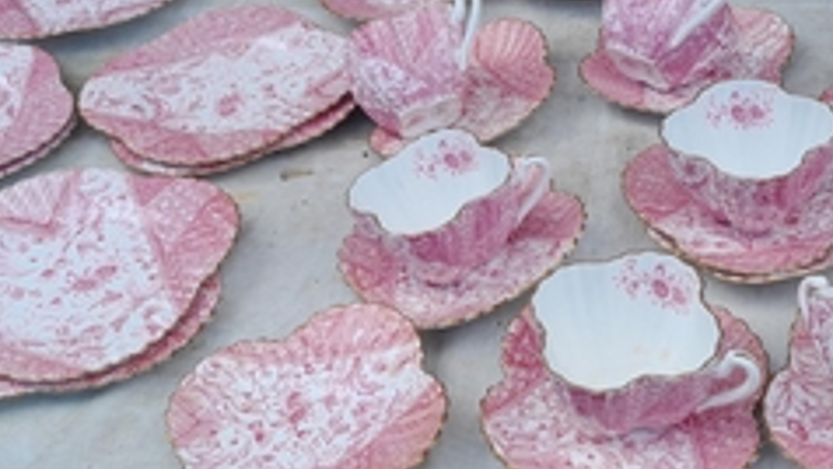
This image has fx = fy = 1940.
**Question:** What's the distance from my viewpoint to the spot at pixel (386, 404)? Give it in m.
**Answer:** 0.888 metres

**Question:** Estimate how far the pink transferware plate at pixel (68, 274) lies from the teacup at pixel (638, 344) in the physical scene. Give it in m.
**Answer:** 0.297 metres

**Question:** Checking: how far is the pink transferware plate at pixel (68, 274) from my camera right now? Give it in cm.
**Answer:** 98.3 centimetres

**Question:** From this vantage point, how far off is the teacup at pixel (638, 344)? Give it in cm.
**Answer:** 90.3 centimetres

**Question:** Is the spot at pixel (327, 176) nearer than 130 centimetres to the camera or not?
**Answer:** yep

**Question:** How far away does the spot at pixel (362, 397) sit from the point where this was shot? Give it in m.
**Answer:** 0.896 metres

